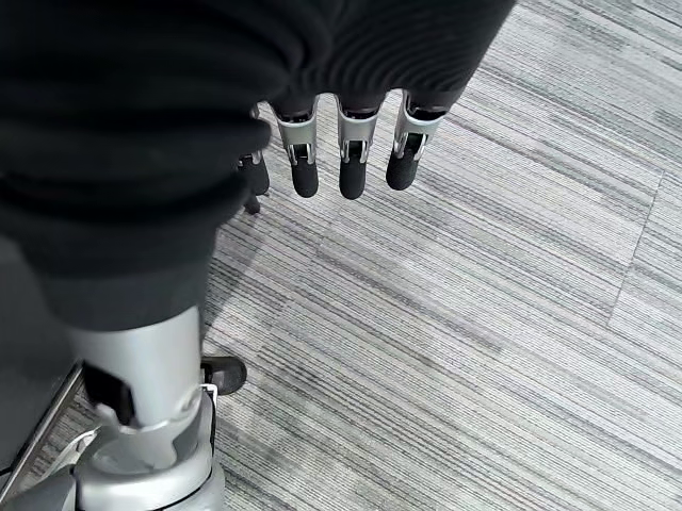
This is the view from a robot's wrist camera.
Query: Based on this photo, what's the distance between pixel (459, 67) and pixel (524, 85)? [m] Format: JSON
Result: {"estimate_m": 0.69}
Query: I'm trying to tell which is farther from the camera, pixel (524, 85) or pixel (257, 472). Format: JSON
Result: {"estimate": "pixel (524, 85)"}
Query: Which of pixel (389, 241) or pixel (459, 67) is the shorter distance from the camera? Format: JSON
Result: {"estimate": "pixel (459, 67)"}
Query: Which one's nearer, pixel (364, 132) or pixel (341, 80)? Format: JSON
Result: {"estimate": "pixel (341, 80)"}
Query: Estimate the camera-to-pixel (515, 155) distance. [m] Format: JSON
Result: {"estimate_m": 0.58}
